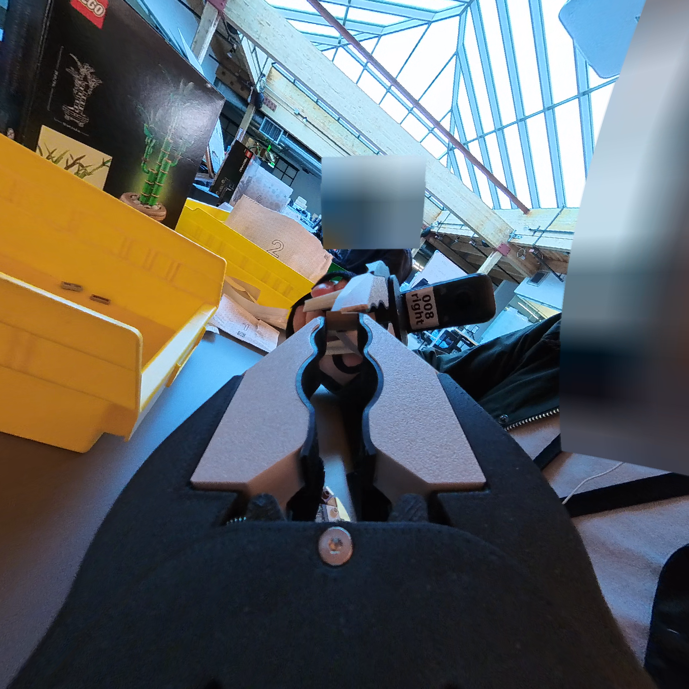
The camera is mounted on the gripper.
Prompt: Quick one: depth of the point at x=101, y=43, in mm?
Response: 289 mm.

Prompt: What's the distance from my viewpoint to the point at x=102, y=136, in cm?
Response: 33 cm.

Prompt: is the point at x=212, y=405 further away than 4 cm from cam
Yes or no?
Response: Yes.

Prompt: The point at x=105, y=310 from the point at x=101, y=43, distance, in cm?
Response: 27 cm.

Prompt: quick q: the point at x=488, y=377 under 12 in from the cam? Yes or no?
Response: No.

